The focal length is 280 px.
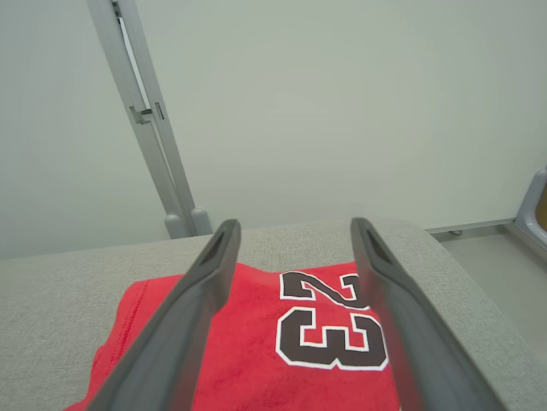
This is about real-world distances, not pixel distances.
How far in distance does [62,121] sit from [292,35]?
43.7 cm

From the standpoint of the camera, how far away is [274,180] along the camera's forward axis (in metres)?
0.599

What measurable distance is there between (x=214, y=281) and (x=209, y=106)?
1.613ft

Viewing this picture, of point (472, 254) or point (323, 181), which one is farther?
point (472, 254)

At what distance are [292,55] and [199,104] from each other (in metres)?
0.186

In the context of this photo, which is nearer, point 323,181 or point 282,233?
point 282,233

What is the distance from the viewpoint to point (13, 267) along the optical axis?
0.369 m

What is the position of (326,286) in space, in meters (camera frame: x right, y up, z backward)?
(0.048, -0.072, -0.248)

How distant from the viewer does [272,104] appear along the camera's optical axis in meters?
0.514

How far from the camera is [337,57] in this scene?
1.564ft

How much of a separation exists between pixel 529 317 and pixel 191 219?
862 millimetres

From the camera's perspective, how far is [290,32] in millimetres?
456

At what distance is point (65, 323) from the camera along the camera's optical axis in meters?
0.285

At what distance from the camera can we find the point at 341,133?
0.547 m

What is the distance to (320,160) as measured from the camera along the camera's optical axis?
0.574 meters

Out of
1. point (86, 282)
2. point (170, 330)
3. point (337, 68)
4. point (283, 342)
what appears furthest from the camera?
point (337, 68)

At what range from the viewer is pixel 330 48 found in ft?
1.539

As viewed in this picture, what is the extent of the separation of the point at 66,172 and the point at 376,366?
0.635 m

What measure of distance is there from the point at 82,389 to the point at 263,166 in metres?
0.444

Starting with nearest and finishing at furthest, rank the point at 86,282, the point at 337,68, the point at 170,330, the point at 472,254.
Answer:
the point at 170,330, the point at 86,282, the point at 337,68, the point at 472,254

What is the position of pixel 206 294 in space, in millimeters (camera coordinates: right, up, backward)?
(-19, -25, -80)

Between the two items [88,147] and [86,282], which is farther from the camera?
[88,147]

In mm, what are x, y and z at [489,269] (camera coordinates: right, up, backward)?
(632, -188, -787)
